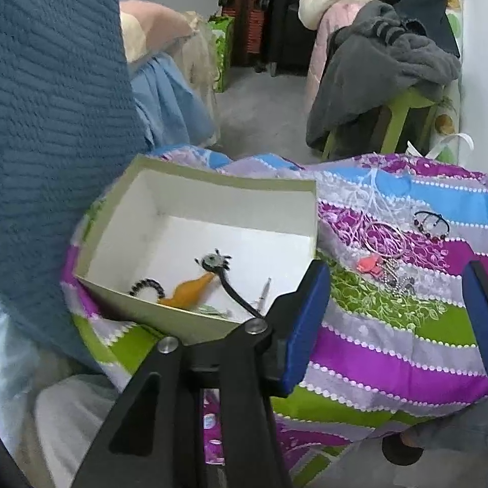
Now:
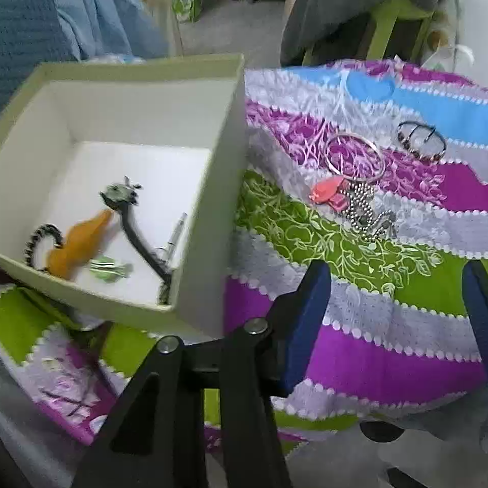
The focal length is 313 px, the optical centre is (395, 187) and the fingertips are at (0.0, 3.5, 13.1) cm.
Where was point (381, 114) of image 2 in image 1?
[402, 206]
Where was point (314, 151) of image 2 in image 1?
[356, 235]
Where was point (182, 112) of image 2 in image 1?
[268, 210]
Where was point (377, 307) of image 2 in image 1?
[404, 338]
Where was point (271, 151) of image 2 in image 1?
[330, 238]
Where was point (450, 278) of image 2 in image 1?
[452, 321]
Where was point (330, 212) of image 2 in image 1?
[371, 278]
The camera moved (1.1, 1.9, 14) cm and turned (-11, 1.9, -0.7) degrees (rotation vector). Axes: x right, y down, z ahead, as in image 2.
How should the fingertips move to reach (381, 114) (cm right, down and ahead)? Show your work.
Same point in image 1: (402, 206)
Lens distortion: small
Corrected for the turn = (402, 206) rotated by (11, -1.9, 0.7) degrees = (392, 146)
Parallax in y = 146 - 114 = 32 px
Pixels from centre = 146 - 187 = -41 px
Depth = (focal length · move down - pixels from centre · move ahead) / parallax = (313 · 1.9 - (-41) · 14) / 32 = (594.7 - (-574)) / 32 = 1168.7 / 32 = 36.5 cm
Right of the camera ≈ -1.7 cm
Down from the camera ≈ -8.7 cm
From the fingertips = (right, down, depth) - fingertips = (-1.7, -8.7, 36.5) - (0.0, 3.5, 13.1) = (-1.7, -12.2, 23.4) cm
Between the fingers? no
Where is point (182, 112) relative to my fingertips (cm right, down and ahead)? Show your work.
Same point in image 1: (268, 210)
Lens distortion: too large to triangulate
Estimated depth ≈ 21.1 cm
Right of the camera ≈ -17.8 cm
Down from the camera ≈ -6.2 cm
From the fingertips = (right, down, depth) - fingertips = (-17.8, -6.2, 21.1) - (0.0, 3.5, 13.1) = (-17.8, -9.7, 8.0) cm
Between the fingers? no
